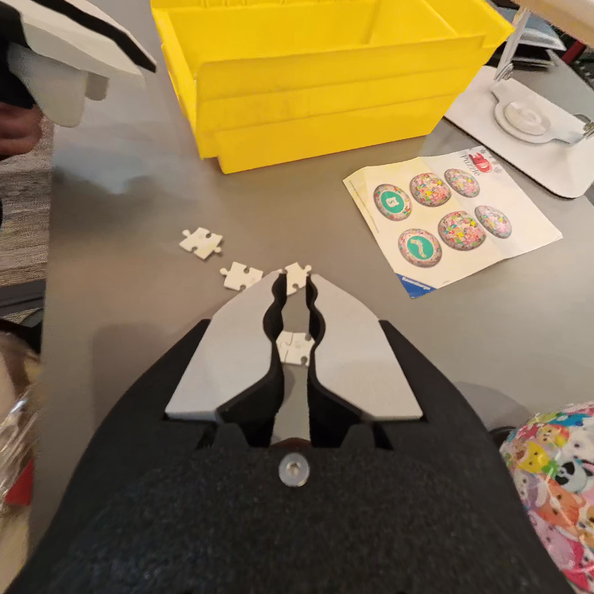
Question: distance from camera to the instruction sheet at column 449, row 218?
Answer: around 26.5 cm

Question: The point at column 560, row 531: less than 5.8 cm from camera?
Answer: no

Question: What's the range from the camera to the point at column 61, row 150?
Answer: around 25.1 cm

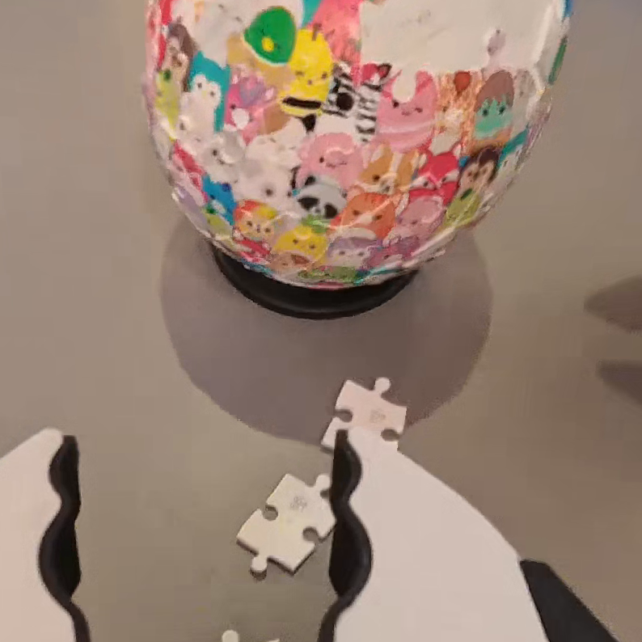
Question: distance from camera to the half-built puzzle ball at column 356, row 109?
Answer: around 18.3 cm

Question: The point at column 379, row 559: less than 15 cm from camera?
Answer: yes

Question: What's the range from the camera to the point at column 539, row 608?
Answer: around 8.2 cm

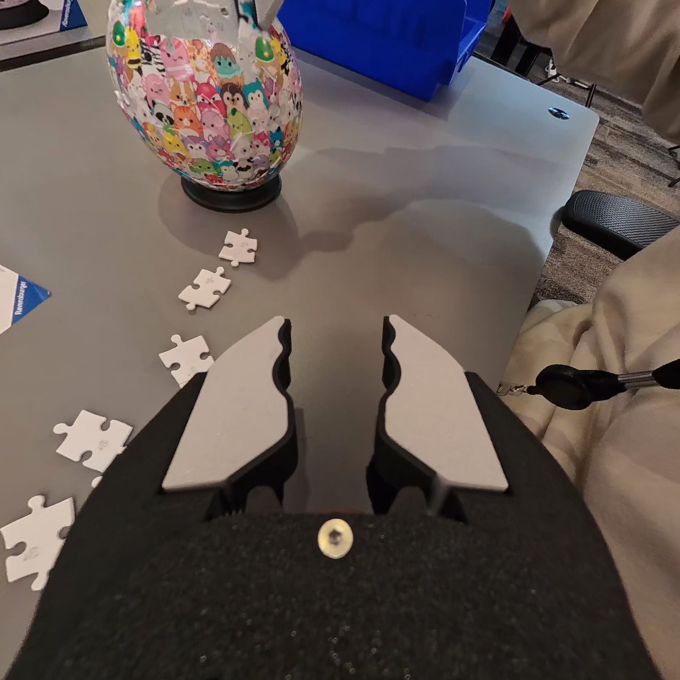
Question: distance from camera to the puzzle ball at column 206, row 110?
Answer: around 17.5 cm

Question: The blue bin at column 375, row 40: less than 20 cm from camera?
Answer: no

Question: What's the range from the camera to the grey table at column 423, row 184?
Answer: around 32.1 cm

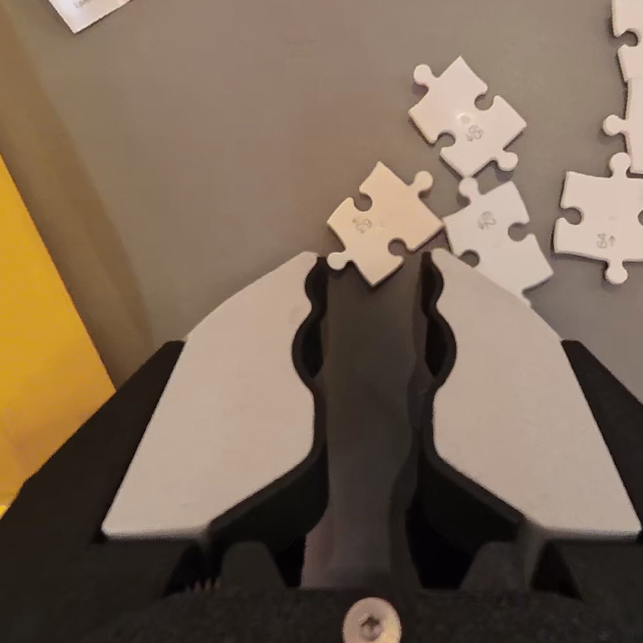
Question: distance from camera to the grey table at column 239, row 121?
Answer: around 15.7 cm

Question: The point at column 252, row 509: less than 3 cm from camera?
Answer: no

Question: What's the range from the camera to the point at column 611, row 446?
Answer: around 6.9 cm

